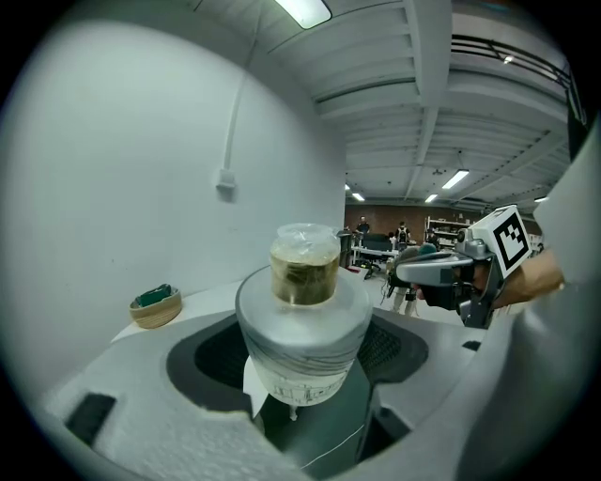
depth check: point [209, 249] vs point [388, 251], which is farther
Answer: point [388, 251]
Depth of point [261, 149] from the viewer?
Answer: roughly 83.1 cm
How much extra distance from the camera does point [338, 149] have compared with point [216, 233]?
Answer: roughly 118.3 cm
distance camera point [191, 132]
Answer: roughly 47.6 cm
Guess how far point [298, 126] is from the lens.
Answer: roughly 108.6 cm
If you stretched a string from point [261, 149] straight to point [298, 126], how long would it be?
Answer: roughly 55.8 cm
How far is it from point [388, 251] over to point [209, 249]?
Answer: roughly 373.2 cm
